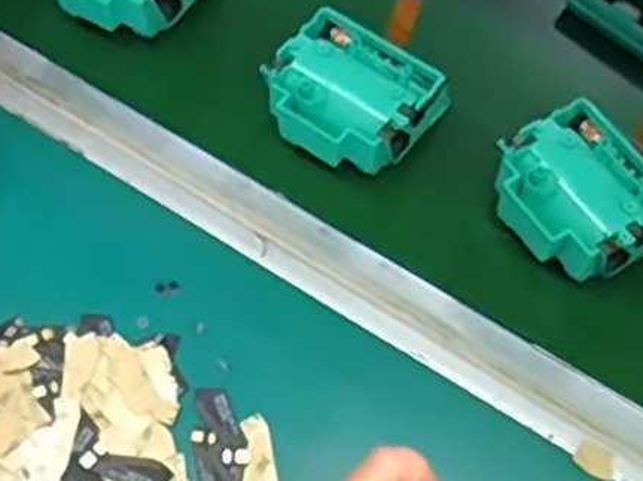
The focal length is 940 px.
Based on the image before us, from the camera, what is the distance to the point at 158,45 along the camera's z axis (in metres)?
0.514

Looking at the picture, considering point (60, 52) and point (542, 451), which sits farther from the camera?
point (60, 52)

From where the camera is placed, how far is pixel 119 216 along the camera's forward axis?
1.468 ft

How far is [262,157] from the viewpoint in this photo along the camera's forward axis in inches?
19.06

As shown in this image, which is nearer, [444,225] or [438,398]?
[438,398]

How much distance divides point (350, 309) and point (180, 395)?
0.279ft

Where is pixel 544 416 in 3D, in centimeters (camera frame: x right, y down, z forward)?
(9.7, 7.6, 40.8)

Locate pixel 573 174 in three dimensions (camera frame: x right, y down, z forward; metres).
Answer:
(0.117, -0.030, 0.437)

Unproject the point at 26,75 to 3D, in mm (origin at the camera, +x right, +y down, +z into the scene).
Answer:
(-153, -86, 488)

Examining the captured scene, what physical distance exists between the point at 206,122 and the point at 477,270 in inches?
6.37

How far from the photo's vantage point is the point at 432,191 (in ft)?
1.558

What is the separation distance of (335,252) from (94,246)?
0.372 feet

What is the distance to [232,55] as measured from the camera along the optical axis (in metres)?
0.512

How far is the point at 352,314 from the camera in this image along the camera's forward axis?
0.424 m

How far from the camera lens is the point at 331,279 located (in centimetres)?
43.8

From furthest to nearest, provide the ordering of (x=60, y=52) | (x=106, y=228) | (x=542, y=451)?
(x=60, y=52) → (x=106, y=228) → (x=542, y=451)

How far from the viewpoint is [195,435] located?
0.393 m

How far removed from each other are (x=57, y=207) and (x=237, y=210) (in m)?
0.086

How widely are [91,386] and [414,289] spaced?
15.5cm

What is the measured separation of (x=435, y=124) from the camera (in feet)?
1.609

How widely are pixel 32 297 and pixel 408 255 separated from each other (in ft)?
0.596

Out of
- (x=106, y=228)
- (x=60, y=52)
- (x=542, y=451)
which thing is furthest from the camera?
(x=60, y=52)

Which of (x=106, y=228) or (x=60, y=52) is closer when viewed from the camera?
(x=106, y=228)
